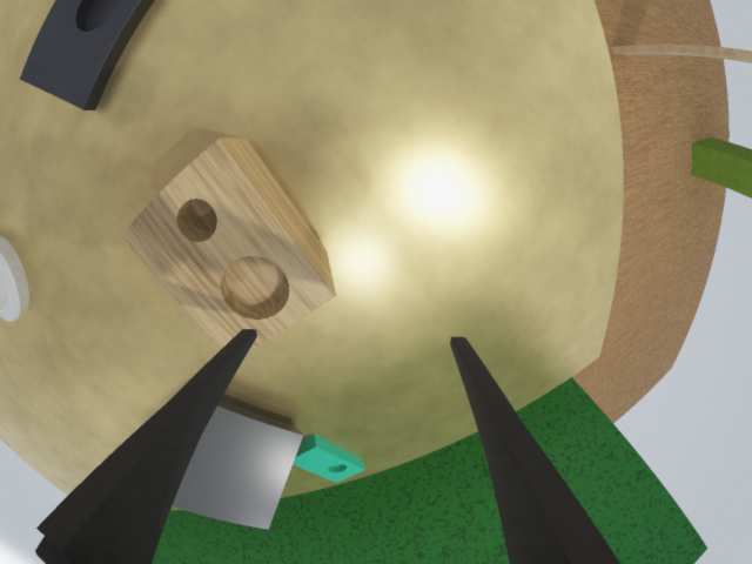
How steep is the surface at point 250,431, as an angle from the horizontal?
38 deg

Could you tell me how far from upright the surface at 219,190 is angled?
90 deg

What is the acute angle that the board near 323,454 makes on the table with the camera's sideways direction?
56 deg

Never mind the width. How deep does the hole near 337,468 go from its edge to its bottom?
1 centimeter

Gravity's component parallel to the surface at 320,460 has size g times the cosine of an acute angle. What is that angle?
90 deg

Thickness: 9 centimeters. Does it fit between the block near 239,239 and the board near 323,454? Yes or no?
Yes

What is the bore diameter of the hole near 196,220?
2 centimeters

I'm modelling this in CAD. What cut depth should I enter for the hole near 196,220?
2 centimeters

